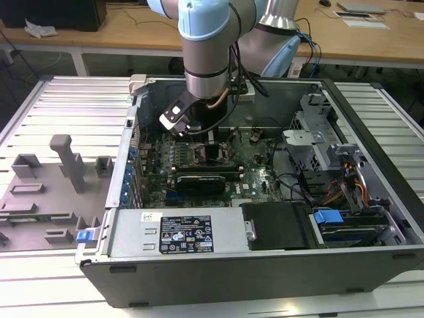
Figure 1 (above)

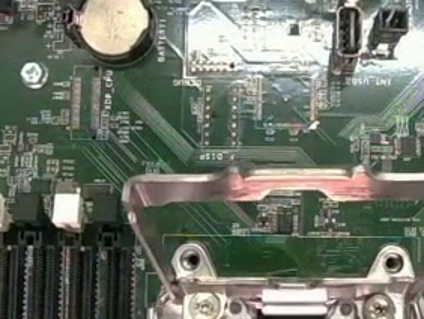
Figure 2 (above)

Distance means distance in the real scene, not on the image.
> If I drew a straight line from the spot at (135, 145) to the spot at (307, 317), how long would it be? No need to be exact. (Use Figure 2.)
3 inches
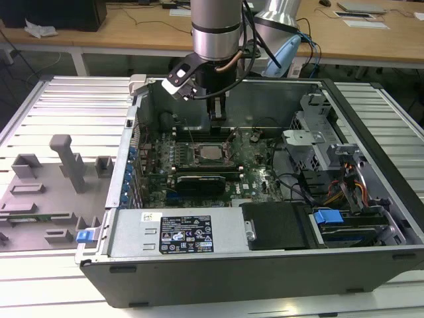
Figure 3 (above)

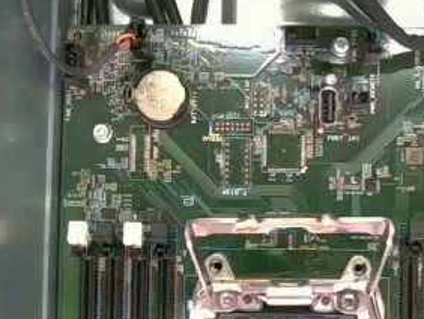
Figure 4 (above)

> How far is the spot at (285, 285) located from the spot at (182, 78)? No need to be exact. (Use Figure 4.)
4 inches
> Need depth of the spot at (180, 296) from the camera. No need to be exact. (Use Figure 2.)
6 inches
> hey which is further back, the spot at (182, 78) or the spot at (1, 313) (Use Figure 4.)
the spot at (182, 78)
